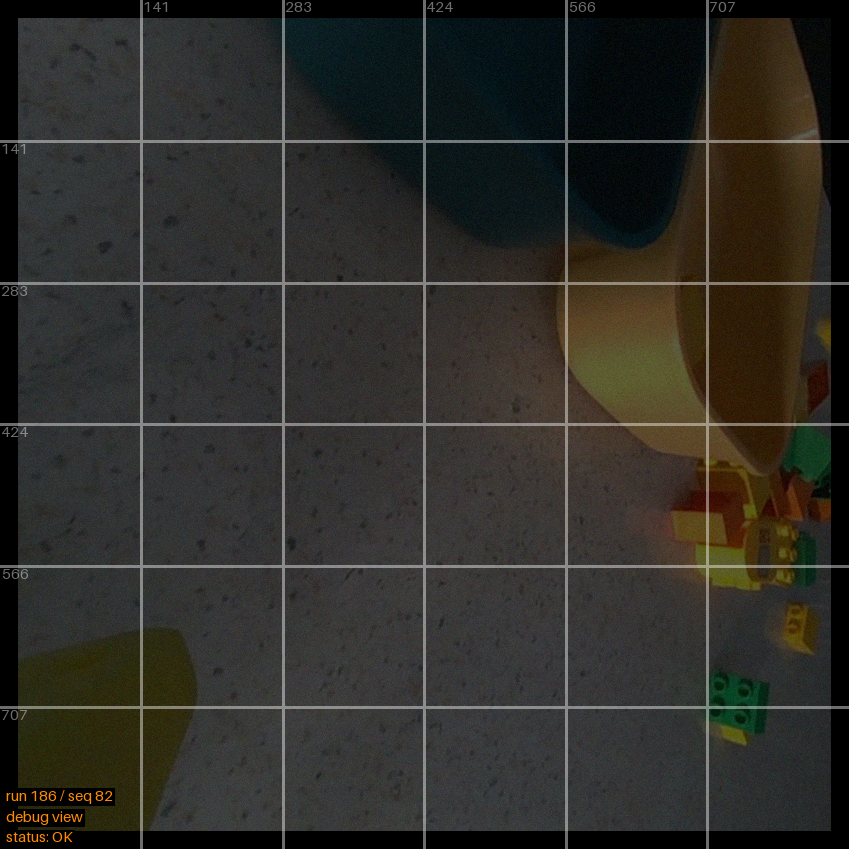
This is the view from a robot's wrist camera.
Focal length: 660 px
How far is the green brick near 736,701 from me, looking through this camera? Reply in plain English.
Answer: Somewhere near 41.4 centimeters.
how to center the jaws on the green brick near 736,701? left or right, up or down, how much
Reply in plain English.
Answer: Needs 14.1 centimeters right and 27.1 centimeters down to point at the green brick near 736,701.
